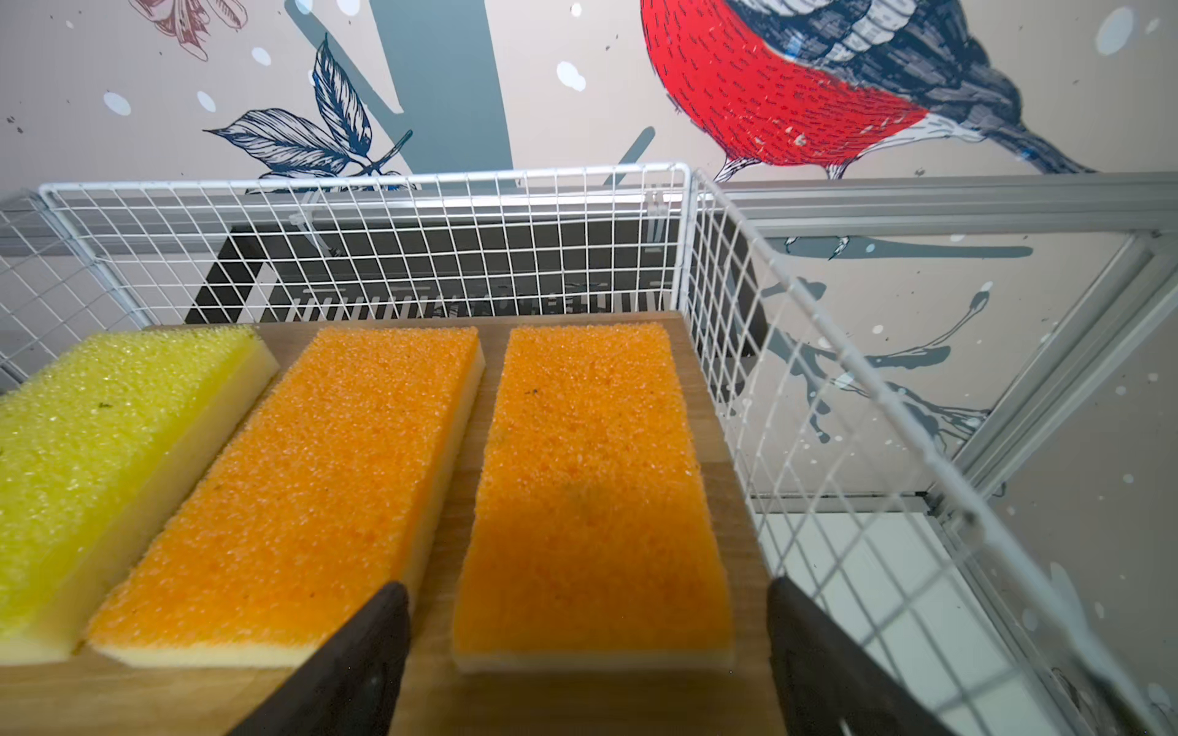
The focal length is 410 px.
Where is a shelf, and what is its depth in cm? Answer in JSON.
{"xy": [382, 210], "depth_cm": 33.1}
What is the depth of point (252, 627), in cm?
9.8
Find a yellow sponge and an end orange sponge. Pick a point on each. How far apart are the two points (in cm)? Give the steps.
Yellow sponge: at (108, 433), depth ≈ 13.8 cm
End orange sponge: at (592, 497), depth ≈ 12.0 cm
Difference in the image plane ≈ 16.3 cm
Depth difference = 13.8 - 12.0 = 1.8 cm
Straight-line distance = √(difference in the image plane² + depth difference²) = √(16.3² + 1.8²) = 16.4 cm
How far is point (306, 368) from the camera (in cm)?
16.4
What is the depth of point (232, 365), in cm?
16.9
